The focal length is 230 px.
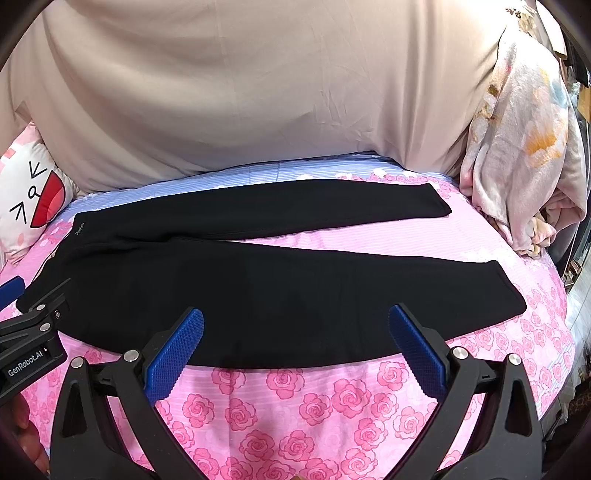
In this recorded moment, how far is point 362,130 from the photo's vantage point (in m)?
0.461

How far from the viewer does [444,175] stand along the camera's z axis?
0.524m

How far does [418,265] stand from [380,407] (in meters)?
0.197

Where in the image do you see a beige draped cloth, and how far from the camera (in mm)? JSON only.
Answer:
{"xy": [259, 92], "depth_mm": 349}

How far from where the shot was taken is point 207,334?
20.9 centimetres

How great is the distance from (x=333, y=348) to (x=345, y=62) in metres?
0.465

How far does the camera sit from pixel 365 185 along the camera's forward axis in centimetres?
44.5

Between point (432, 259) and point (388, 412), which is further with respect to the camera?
point (432, 259)

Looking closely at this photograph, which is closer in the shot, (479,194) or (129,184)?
(479,194)

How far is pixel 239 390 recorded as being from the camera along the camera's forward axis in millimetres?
168

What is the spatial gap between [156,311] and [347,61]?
513 mm

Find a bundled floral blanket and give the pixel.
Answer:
(524,148)

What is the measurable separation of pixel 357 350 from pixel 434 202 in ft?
1.192

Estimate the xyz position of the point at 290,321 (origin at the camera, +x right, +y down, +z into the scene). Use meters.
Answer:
(-0.004, 0.085, 0.224)

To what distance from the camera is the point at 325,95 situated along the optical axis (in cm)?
37.5

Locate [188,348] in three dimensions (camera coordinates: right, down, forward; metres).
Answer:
(-0.050, 0.051, 0.089)

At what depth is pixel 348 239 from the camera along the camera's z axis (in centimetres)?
33.8

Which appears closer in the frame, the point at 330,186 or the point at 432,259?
the point at 432,259

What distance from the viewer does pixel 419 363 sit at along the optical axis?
0.072m
